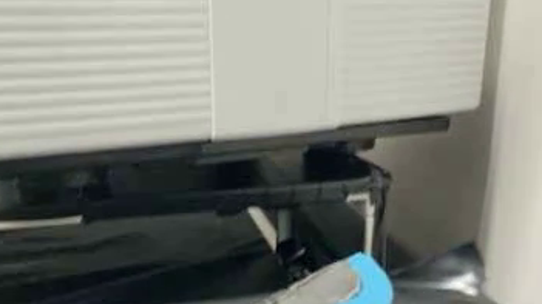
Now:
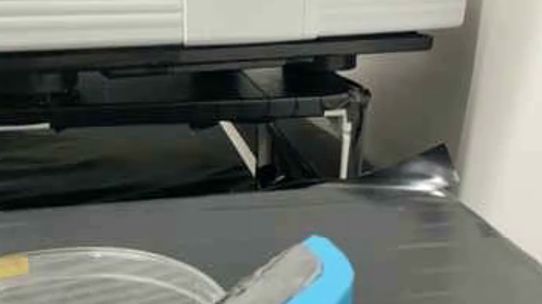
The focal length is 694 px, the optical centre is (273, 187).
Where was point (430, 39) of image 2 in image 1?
[447, 120]
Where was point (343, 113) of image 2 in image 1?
[366, 197]
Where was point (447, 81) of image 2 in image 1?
[465, 159]
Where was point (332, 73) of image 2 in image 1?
[352, 155]
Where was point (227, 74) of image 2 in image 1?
[251, 162]
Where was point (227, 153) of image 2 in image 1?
[247, 226]
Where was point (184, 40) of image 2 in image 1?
[212, 136]
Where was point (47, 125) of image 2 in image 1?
[78, 219]
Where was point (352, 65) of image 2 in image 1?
[372, 146]
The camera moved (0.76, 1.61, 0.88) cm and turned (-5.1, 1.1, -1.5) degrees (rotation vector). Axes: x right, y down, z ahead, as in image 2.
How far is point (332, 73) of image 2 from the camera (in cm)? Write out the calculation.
Same point in image 1: (352, 155)
Lens distortion: small
Without the rotation = (352, 155) rotated by (5.1, -1.1, 1.5) degrees = (341, 95)
Parallax in y = 95 - 73 = 22 px
Pixels from centre = 95 - 187 = -92 px
Depth = (focal length * move down - pixels from centre * move ahead) / parallax = (694 * 1.61 - (-92) * 0.88) / 22 = (1117.34 - (-80.96)) / 22 = 1198.3 / 22 = 54.5 cm
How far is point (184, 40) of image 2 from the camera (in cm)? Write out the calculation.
Same point in image 1: (212, 136)
Lens distortion: small
Without the rotation = (212, 136) rotated by (5.1, -1.1, 1.5) degrees = (200, 71)
Parallax in y = 71 - 40 = 31 px
Pixels from centre = 71 - 187 = -116 px
Depth = (focal length * move down - pixels from centre * move ahead) / parallax = (694 * 1.61 - (-116) * 0.88) / 31 = (1117.34 - (-102.08)) / 31 = 1219.42 / 31 = 39.3 cm
